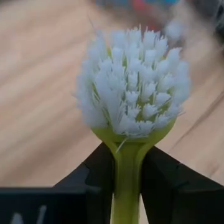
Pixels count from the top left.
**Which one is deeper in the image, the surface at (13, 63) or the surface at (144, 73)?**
The surface at (13, 63) is deeper.

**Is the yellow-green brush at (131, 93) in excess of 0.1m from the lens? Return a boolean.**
false

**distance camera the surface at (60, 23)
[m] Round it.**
That's 0.36m.

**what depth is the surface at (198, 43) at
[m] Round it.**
It's 0.45m away.

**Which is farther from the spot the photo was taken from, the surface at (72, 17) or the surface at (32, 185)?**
It's the surface at (72, 17).

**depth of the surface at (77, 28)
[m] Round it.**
That's 0.37m.

